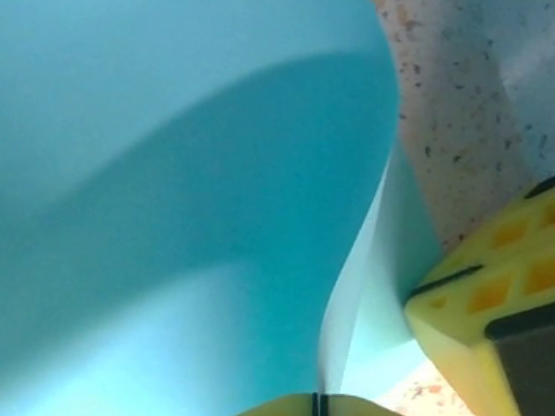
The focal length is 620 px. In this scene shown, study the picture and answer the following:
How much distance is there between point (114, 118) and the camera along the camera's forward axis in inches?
4.26

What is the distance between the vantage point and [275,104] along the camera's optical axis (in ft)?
0.40

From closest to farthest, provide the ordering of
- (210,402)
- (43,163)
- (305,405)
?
1. (305,405)
2. (43,163)
3. (210,402)

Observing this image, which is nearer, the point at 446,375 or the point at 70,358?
the point at 70,358

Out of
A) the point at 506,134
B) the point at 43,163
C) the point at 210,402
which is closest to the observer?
the point at 43,163

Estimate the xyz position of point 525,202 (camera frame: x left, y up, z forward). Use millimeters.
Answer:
(-56, 1, 136)

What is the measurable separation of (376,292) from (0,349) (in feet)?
0.26

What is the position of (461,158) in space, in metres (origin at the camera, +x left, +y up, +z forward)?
(-0.044, 0.012, 0.144)

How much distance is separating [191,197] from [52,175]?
0.081 ft

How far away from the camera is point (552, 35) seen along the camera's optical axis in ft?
0.49

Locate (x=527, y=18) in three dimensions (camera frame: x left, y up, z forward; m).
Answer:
(-0.060, 0.046, 0.144)

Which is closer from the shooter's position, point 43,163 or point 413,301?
point 43,163

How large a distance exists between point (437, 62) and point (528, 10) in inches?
1.19

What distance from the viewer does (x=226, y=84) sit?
0.379 ft

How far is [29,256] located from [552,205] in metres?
0.10

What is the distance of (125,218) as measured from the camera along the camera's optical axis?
0.370 ft

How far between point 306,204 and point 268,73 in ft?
0.09

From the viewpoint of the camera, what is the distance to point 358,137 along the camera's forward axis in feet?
0.43

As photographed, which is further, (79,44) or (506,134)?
(506,134)

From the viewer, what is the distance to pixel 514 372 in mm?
107

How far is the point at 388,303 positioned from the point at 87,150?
76mm

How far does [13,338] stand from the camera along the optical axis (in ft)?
0.36

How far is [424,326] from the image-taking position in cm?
13.2
